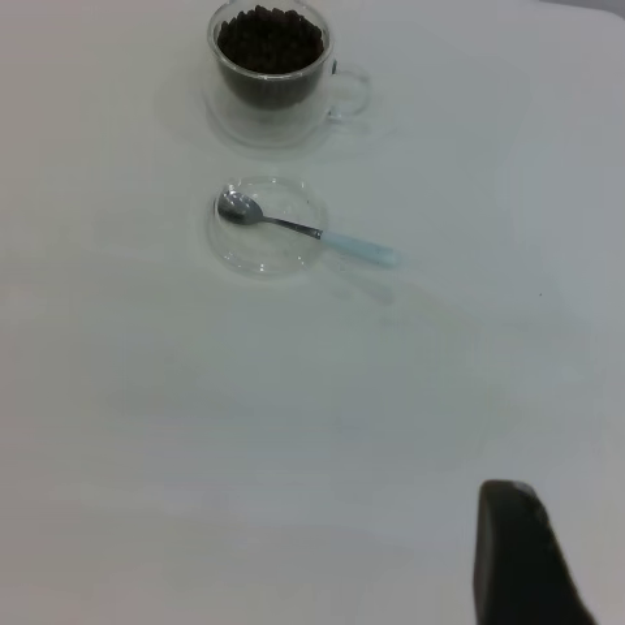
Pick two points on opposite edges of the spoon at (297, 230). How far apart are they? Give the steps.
Physical size ≈ 13.3 cm
Edge pixels: (218, 200), (392, 266)
Apparent size = sqrt((392 - 218)^2 + (266 - 200)^2) = 186 px
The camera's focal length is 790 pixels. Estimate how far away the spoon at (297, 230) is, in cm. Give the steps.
Distance from the camera = focal length * physical size / apparent size = 790 * 13.3 / 186 = 56.5 cm
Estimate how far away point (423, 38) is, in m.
0.678
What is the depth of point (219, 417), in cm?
49.3
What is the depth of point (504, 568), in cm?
9.8
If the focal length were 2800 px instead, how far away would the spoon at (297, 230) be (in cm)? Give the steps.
Distance from the camera = focal length * physical size / apparent size = 2800 * 13.3 / 186 = 200.2 cm
